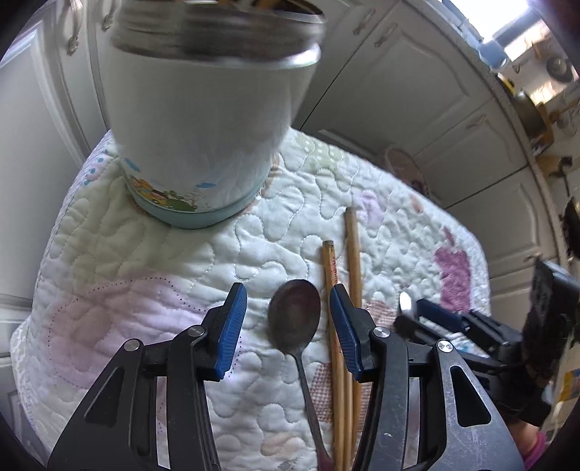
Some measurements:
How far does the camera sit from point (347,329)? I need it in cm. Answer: Close to 8.4 centimetres.
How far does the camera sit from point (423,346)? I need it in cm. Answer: Close to 6.7 centimetres.
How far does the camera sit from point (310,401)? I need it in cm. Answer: Close to 12.6 centimetres.
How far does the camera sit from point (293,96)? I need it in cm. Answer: Close to 7.6 centimetres.
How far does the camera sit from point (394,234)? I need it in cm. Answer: Close to 20.4 centimetres.
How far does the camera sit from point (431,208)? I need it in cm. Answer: Close to 25.0 centimetres.
